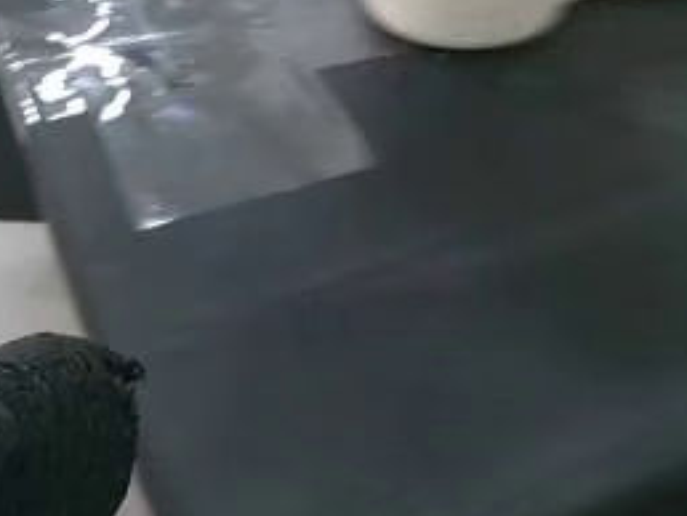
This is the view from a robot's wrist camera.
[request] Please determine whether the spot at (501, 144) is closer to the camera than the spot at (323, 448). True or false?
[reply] False
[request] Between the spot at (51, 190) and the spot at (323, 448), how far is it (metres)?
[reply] 0.088
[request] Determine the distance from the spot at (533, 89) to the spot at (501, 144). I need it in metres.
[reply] 0.024
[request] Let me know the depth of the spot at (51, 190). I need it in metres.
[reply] 0.221
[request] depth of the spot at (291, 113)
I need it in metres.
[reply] 0.236
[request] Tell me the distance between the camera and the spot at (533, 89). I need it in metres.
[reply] 0.243
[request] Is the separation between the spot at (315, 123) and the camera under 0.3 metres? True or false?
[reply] True
